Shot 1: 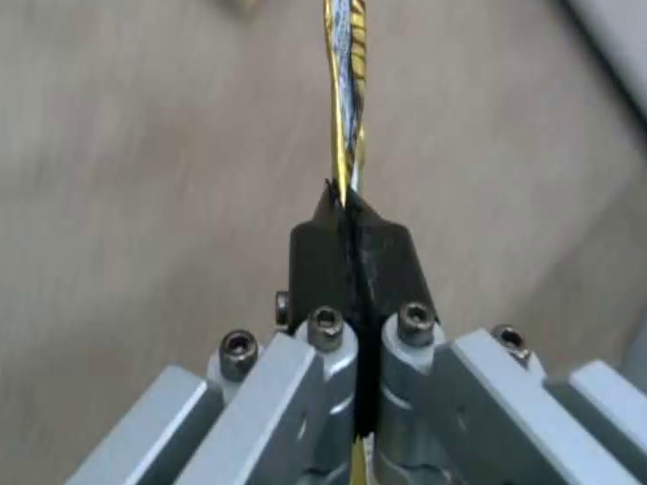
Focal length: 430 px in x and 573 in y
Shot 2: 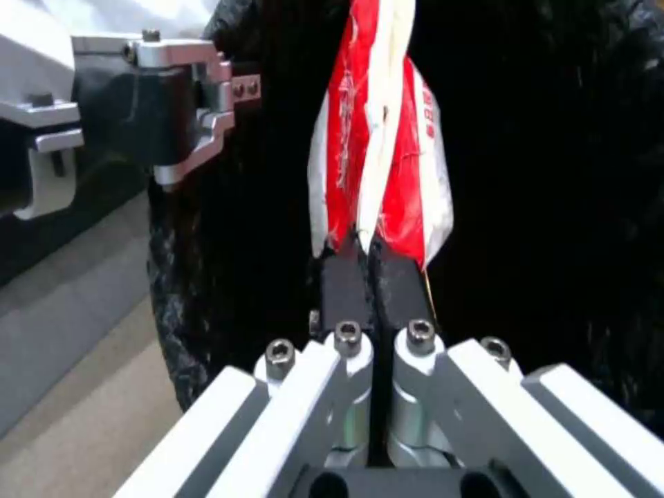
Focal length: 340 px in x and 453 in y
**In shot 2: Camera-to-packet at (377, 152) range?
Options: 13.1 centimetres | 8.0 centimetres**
13.1 centimetres

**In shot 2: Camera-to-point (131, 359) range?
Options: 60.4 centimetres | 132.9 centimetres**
60.4 centimetres

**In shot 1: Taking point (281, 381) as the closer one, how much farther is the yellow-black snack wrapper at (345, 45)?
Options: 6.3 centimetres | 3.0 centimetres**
6.3 centimetres

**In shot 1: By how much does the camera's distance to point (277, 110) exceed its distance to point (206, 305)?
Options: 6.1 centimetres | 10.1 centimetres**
10.1 centimetres

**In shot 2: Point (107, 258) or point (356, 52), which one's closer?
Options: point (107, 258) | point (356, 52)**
point (356, 52)

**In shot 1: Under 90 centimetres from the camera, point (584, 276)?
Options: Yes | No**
Yes

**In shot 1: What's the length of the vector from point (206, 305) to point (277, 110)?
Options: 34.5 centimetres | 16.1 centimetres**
16.1 centimetres

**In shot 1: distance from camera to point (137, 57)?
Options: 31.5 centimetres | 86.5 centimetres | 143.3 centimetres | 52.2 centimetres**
31.5 centimetres

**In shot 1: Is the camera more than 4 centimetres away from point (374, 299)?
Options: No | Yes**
Yes

